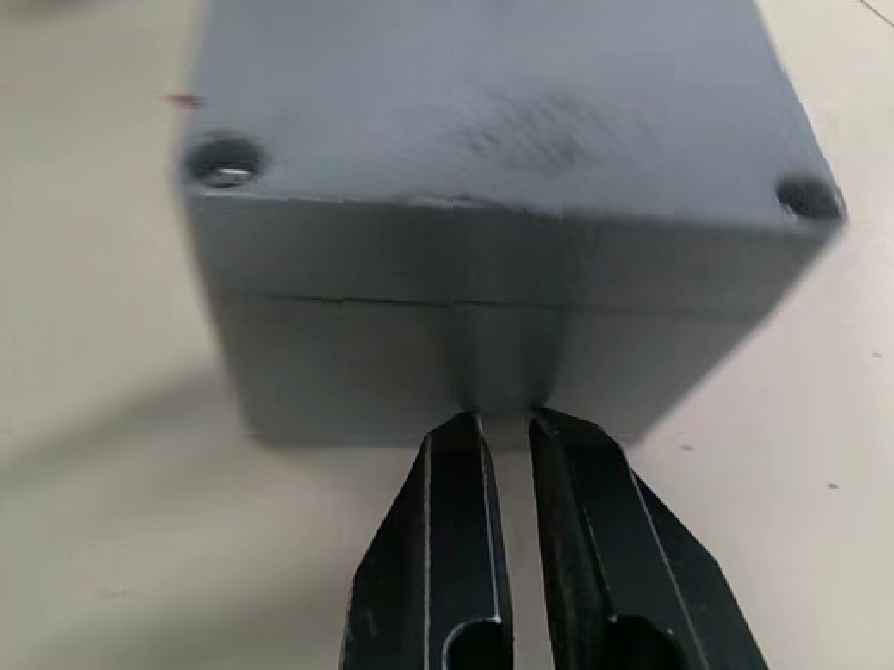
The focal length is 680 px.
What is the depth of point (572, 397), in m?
0.096
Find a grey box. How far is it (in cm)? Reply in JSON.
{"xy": [465, 200], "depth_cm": 6.4}
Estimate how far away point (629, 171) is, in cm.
6.9
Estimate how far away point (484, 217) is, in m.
0.064
